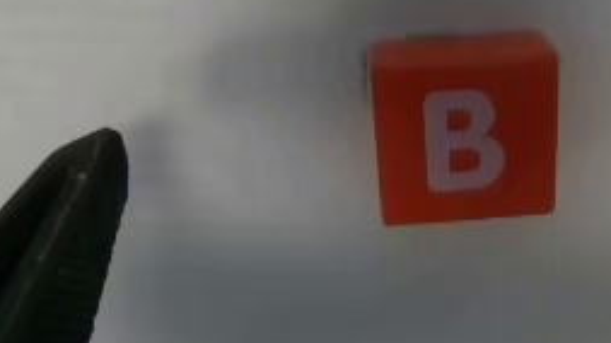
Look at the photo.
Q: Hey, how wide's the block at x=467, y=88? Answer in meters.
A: It measures about 0.030 meters.
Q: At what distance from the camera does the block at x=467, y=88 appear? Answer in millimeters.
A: It's about 124 millimeters away.
